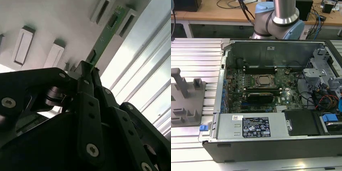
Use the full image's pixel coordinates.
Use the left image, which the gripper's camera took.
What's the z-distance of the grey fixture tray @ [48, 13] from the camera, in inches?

8.3 in or so.

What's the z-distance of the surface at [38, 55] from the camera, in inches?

9.5 in, roughly.

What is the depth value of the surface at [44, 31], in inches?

It's roughly 8.7 in from the lens.

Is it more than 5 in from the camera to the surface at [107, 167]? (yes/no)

No.

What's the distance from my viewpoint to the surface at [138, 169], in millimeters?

65 mm, roughly.

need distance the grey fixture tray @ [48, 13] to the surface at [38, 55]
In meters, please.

Just about 0.063 m.

